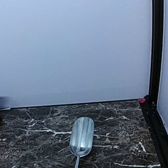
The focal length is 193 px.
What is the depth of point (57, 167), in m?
0.464
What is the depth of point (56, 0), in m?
0.536
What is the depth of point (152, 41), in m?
0.591
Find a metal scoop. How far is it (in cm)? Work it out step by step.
Pixel: (81, 136)
Endpoints: (69, 147), (91, 149)
Size in the image = √((91 − 69)² + (149 − 147)²) = 22 px
True size ≈ 5.4 cm
Distance = focal length × true size ÷ size in the image = 193 × 5.4 ÷ 22 = 47.4 cm
